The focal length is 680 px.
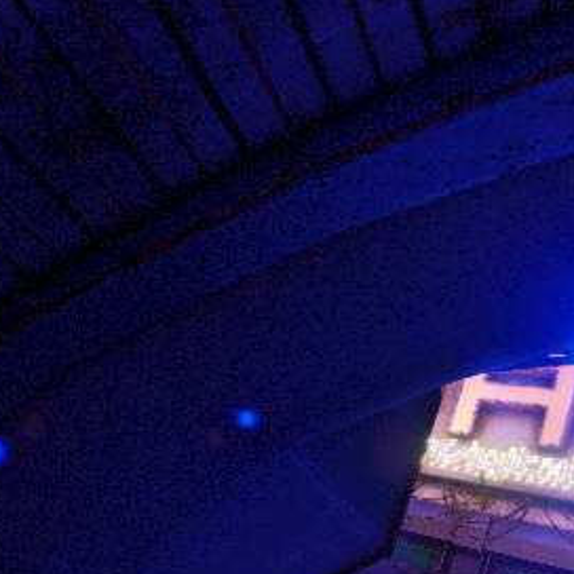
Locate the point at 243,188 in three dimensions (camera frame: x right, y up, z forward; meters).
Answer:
(-0.22, 0.40, 3.13)

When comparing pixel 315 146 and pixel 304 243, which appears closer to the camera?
pixel 315 146

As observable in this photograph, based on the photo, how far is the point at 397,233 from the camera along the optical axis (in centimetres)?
428

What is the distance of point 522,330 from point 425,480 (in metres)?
21.0

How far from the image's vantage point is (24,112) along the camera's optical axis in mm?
2852

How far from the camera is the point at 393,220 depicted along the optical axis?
4.20 meters

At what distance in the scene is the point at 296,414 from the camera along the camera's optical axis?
17.6 ft

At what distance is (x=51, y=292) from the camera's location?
3316 millimetres

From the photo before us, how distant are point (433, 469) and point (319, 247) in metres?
21.7

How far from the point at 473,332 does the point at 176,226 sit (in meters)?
2.65

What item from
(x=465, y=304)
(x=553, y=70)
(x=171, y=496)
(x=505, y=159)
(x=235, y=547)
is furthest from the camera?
(x=235, y=547)

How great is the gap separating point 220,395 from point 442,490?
845 inches

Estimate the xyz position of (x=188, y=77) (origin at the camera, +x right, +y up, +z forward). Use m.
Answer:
(-0.42, 0.81, 2.92)

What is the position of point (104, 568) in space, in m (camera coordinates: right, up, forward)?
(-1.46, -2.28, 5.01)

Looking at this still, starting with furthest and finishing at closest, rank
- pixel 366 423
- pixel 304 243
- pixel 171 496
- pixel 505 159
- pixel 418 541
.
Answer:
1. pixel 418 541
2. pixel 366 423
3. pixel 171 496
4. pixel 304 243
5. pixel 505 159

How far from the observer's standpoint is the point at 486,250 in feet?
14.7

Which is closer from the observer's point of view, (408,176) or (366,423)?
(408,176)

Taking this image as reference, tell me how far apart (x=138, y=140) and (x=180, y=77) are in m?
0.32

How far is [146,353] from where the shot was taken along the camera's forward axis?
4319 millimetres

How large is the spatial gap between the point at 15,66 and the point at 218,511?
5962 mm

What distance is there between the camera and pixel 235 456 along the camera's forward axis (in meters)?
5.37

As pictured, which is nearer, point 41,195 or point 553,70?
point 553,70

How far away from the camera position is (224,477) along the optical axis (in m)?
5.46
